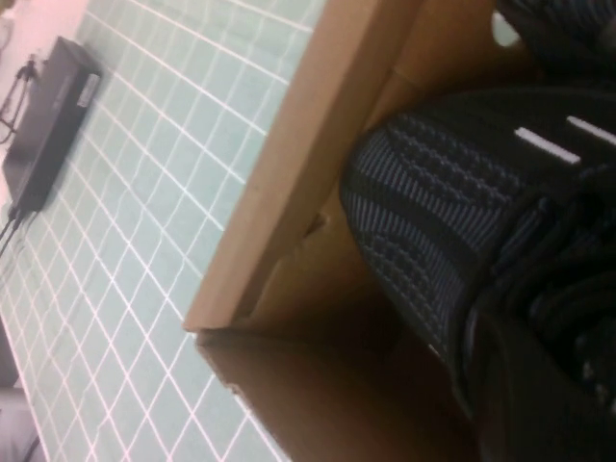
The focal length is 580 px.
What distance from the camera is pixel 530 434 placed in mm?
48

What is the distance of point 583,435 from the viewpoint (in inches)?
1.87

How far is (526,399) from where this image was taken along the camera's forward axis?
5.1cm

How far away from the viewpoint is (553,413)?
0.158ft

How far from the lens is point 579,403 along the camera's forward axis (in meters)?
0.05

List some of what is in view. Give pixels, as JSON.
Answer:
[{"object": "box wall", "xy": [290, 164]}, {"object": "shoe", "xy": [433, 192]}]
